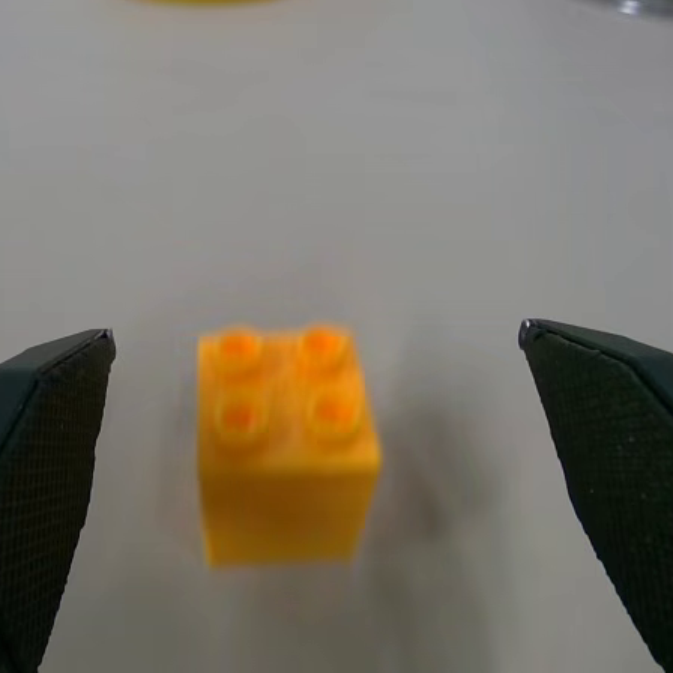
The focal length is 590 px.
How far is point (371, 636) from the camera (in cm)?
11.5
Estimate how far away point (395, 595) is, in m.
0.121
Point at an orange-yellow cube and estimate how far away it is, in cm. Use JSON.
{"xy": [286, 443], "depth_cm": 10.7}
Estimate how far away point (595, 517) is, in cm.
8.0
